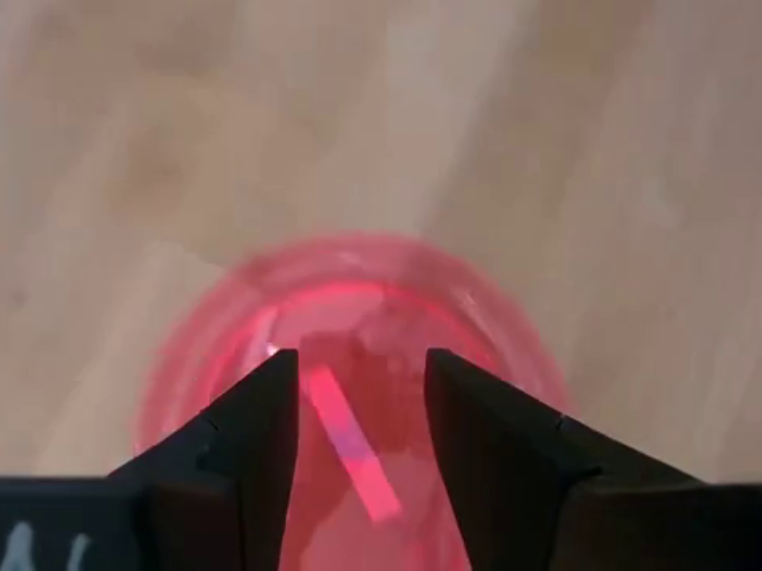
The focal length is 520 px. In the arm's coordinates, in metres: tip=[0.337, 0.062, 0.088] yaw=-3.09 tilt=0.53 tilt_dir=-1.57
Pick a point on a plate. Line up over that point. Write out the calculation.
Plate: pixel (353, 373)
Going straight down, the gripper lands at: (336, 383)
Offset right in the image ≈ 0.007 m
Offset up in the image ≈ 0.004 m
Image right, in the arm's axes = (cos(yaw), sin(yaw)) = (cos(-3.09), sin(-3.09)) = (-0.999, -0.052)
Image up, in the arm's axes = (-sin(yaw), cos(yaw)) = (0.052, -0.999)
Move = offset right × image right + offset up × image up = 0.007 × (-0.999, -0.052) + 0.004 × (0.052, -0.999) = (-0.007, -0.004) m
New position = tip + move = (0.337, 0.062) + (-0.007, -0.004) = (0.330, 0.058) m
Distance to move = √((-0.007)² + (-0.004)²) = 0.008 m
Lined up before the move (within 0.02 m)? 0.008 < 0.02, so yes
